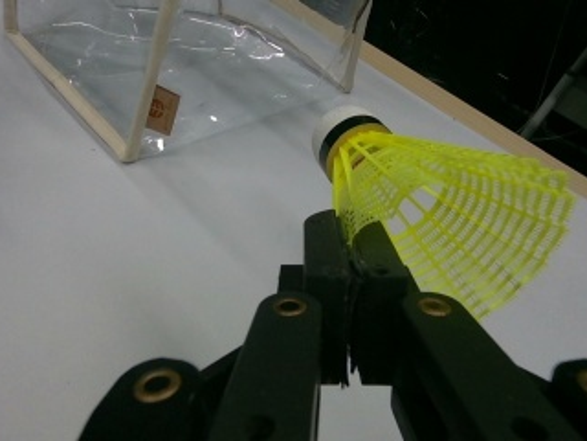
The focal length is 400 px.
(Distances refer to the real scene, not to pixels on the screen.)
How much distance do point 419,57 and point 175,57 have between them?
1.745 metres

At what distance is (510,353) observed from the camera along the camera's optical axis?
0.791 ft

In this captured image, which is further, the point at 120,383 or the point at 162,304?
the point at 162,304

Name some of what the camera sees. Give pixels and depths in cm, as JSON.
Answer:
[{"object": "tag", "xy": [162, 109], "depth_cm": 27.5}]

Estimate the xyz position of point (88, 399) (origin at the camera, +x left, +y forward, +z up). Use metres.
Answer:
(0.093, 0.183, -0.081)

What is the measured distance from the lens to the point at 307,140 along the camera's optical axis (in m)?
0.348

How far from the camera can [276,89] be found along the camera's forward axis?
0.394 m

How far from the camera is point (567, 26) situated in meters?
1.366

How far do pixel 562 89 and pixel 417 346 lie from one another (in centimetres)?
163.3

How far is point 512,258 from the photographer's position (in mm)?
107

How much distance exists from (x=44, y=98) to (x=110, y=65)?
7.0cm

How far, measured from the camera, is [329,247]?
0.088 meters

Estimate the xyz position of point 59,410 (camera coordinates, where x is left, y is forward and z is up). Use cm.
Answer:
(10.3, 17.8, -8.4)

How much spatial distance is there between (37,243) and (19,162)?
2.90 inches

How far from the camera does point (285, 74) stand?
41.9 centimetres

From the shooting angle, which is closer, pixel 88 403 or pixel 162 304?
pixel 88 403

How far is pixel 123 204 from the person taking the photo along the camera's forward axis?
26.2 centimetres
